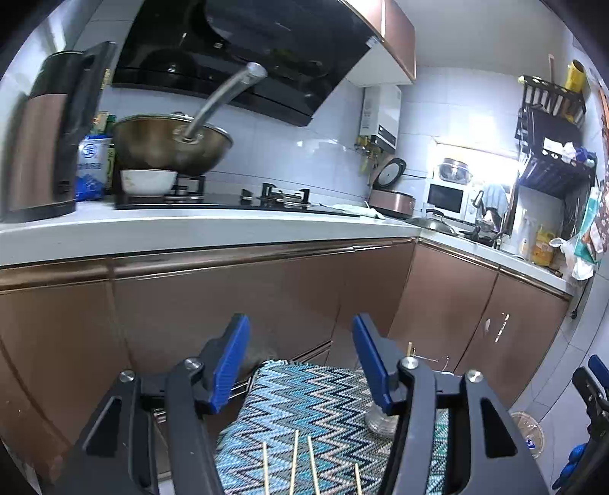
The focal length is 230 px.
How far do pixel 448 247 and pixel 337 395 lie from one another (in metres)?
0.86

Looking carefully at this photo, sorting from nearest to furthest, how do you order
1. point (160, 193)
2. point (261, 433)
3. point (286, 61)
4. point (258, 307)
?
point (261, 433) → point (160, 193) → point (258, 307) → point (286, 61)

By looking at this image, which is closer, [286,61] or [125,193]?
[125,193]

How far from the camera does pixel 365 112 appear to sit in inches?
50.76

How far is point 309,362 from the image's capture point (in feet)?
2.18

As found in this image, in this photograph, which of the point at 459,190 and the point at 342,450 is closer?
the point at 342,450

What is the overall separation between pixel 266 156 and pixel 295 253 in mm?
694

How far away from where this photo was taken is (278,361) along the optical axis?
0.53 m

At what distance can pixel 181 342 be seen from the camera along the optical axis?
344 mm

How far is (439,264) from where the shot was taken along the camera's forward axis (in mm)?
981

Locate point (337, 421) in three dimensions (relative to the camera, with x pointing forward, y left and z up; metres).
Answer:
(0.368, -0.071, -0.322)

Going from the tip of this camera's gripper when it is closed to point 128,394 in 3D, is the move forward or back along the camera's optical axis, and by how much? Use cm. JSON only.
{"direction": "back", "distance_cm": 7.7}

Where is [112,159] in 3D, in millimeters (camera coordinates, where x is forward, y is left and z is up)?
(418, 490, 250)

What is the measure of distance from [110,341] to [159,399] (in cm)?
30.8

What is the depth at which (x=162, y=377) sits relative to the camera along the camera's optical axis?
0.07 m

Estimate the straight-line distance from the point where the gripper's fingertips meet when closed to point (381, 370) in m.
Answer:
0.06

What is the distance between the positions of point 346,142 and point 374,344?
1464 mm

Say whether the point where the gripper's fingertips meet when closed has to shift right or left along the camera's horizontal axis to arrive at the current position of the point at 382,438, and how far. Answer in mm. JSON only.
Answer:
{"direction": "right", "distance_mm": 155}

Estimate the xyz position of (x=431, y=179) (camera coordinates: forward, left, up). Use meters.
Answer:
(1.430, -0.934, 0.549)

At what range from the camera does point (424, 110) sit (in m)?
1.37

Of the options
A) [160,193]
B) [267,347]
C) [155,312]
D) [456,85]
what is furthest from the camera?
[456,85]

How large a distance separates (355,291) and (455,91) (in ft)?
5.76

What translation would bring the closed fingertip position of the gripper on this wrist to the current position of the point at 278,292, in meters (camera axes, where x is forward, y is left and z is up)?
(0.345, 0.046, -0.039)

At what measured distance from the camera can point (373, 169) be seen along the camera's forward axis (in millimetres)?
1556

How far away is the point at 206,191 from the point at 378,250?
2.263ft

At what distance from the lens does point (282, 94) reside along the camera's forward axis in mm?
793

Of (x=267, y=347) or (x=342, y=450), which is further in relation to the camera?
(x=267, y=347)
